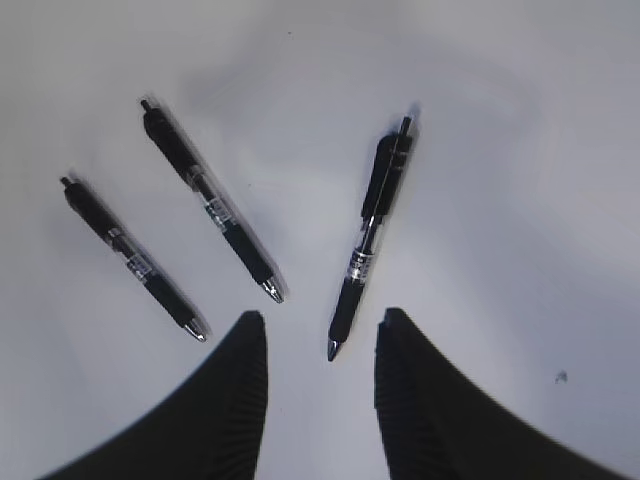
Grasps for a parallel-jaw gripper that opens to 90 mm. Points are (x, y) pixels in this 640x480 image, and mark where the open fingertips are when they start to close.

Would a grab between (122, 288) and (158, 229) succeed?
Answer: Yes

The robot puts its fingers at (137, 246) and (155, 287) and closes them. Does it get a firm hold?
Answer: No

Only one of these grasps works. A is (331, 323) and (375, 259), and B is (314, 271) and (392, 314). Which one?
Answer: B

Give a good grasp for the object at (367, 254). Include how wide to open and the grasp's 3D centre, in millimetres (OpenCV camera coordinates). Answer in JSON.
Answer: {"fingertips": [[324, 219], [414, 275]], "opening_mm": 58, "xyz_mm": [25, 14, 266]}

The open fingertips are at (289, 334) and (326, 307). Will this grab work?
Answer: No

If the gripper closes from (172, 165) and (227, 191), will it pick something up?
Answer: No

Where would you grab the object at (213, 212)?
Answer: [[198, 214], [231, 183]]

